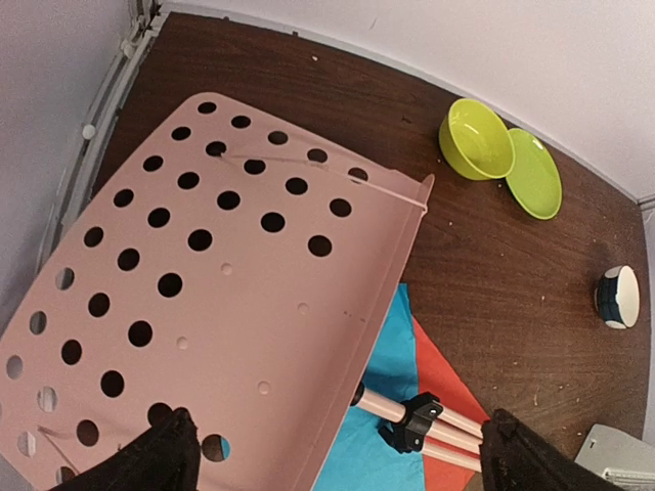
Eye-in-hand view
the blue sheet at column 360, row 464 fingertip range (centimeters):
27
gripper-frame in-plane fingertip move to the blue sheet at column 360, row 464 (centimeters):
right by 2, down by 24
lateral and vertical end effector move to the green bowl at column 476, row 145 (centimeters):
right by 19, up by 5
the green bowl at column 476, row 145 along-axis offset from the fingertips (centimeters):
40
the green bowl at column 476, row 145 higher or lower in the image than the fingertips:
higher
